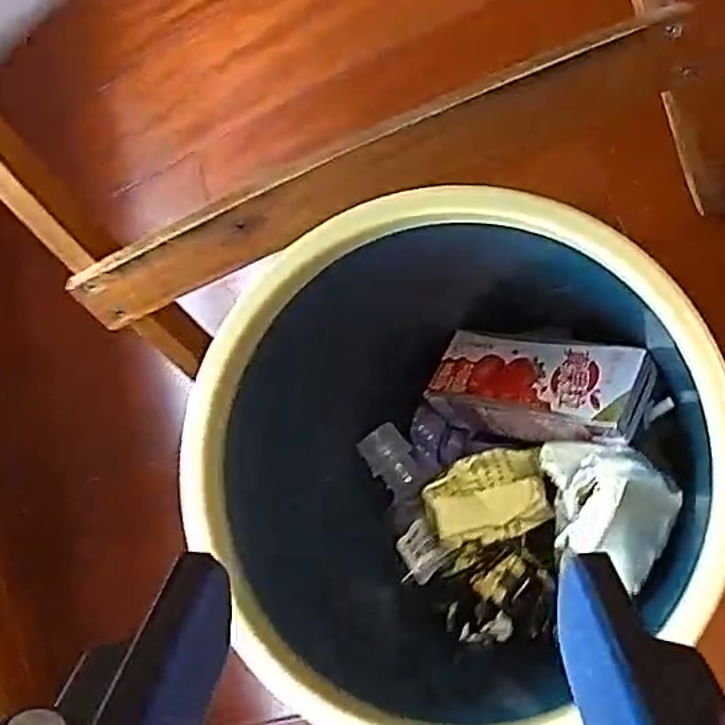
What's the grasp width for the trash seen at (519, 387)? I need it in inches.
Close to 2.3 inches.

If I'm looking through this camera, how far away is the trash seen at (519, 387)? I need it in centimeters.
45.9 centimeters, roughly.

